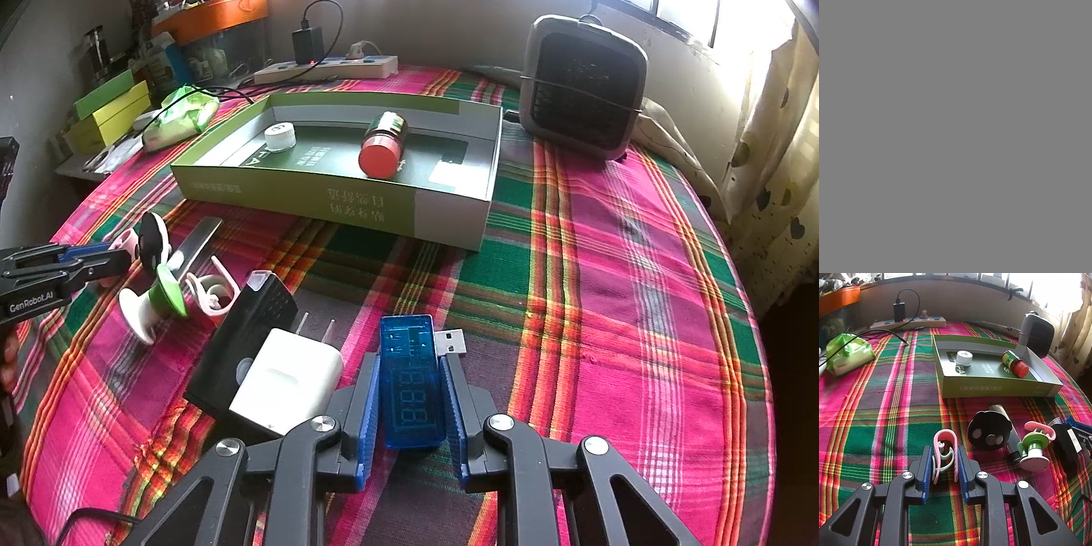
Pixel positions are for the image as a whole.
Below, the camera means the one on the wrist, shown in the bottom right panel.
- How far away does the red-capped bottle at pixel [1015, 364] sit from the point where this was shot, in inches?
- 9.0 inches
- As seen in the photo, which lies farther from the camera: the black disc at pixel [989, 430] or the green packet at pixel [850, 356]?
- The green packet
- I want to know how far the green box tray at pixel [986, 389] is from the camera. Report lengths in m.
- 0.173 metres
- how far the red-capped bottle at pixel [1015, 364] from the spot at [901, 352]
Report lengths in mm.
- 227 millimetres
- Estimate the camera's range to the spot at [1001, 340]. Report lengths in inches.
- 15.4 inches
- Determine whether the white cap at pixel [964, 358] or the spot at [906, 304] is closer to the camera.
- The white cap at pixel [964, 358]
